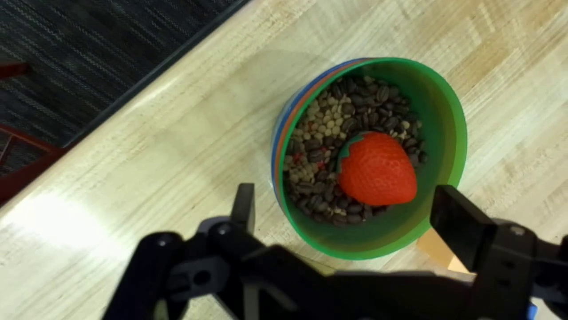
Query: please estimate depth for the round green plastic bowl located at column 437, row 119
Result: approx. 215 mm
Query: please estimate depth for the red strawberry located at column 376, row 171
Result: approx. 186 mm
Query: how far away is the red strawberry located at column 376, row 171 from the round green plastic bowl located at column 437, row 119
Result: approx. 65 mm
